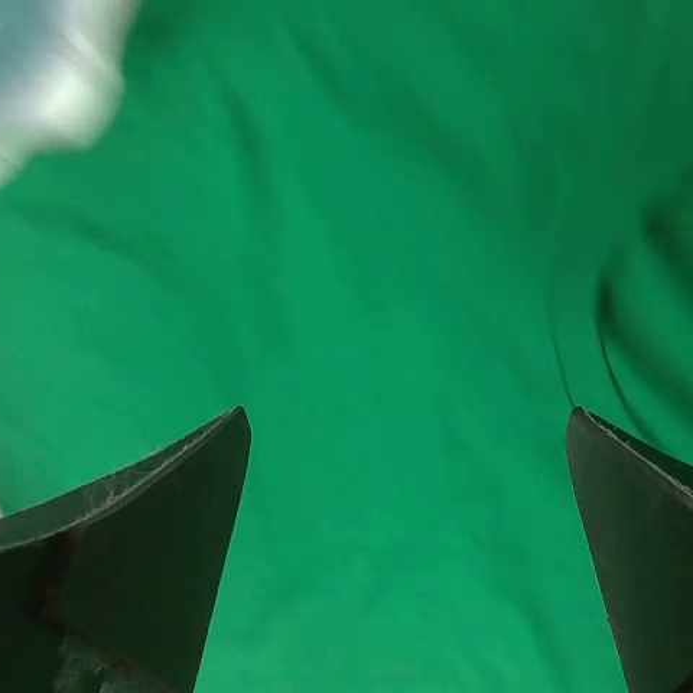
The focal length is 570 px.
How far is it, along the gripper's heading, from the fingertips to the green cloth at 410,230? about 107 mm
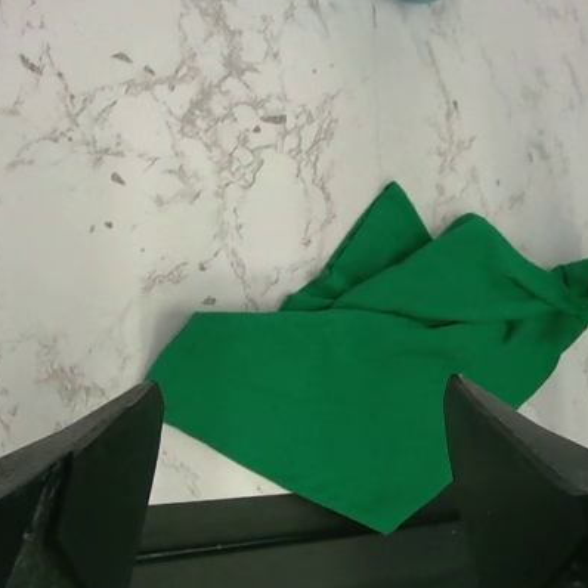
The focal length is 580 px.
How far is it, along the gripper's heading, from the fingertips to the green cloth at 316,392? about 166 mm
